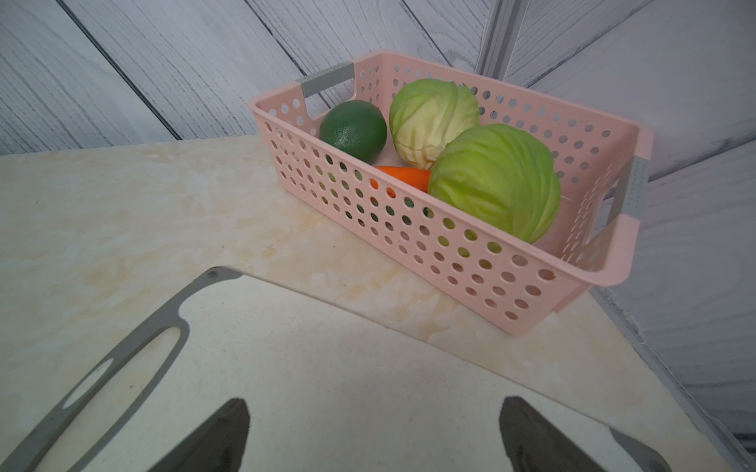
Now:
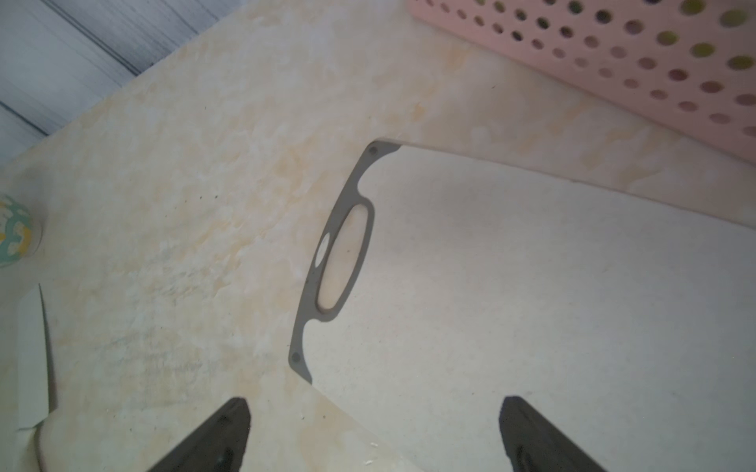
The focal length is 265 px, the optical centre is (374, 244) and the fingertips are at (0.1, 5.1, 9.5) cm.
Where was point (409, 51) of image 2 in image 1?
[275, 208]
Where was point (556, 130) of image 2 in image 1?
[377, 285]
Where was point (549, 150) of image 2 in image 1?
[370, 299]
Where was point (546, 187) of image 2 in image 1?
[365, 331]
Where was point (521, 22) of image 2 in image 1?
[349, 206]
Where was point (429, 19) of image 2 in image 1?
[294, 191]
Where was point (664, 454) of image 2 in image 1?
out of view
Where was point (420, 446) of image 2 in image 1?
out of view
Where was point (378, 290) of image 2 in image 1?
[147, 448]
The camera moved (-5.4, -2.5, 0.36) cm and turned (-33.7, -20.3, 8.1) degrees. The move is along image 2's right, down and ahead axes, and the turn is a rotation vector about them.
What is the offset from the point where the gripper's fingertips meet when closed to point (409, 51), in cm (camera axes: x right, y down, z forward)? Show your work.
In image 1: (275, 208)
Lens distortion: small
With the camera's turn undone = (275, 208) rotated by (33.7, 20.3, -8.1) degrees = (345, 34)
Disparity in x = 345 - 409 = -64 px
Pixels from centre = 345 - 374 = -29 px
Depth = (focal length × move right - pixels from centre × move ahead) / disparity = (265 × (-5.4) - (-29) × 0.36) / (-64) = (-1431 - (-10.44)) / (-64) = -1420.56 / (-64) = 22.2 cm
Right of the camera ≈ 3.0 cm
Down from the camera ≈ -15.1 cm
From the fingertips = (right, down, depth) - fingertips = (3.0, -15.1, 22.2) - (0.1, 5.1, 9.5) = (2.9, -20.2, 12.7) cm
Between the fingers? no
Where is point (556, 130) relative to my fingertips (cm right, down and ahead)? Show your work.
In image 1: (377, 285)
Lens distortion: small
With the camera's turn undone = (377, 285) rotated by (33.7, 20.3, -8.1) degrees = (478, 107)
Disparity in x = 478 - 556 = -78 px
Pixels from centre = 478 - 374 = 104 px
Depth = (focal length × move right - pixels from centre × move ahead) / disparity = (265 × (-5.4) - 104 × 0.36) / (-78) = (-1431 - 37.44) / (-78) = -1468.44 / (-78) = 18.8 cm
Right of the camera ≈ 13.0 cm
Down from the camera ≈ -7.6 cm
From the fingertips = (right, down, depth) - fingertips = (13.0, -7.6, 18.8) - (0.1, 5.1, 9.5) = (12.9, -12.7, 9.3) cm
Between the fingers? no
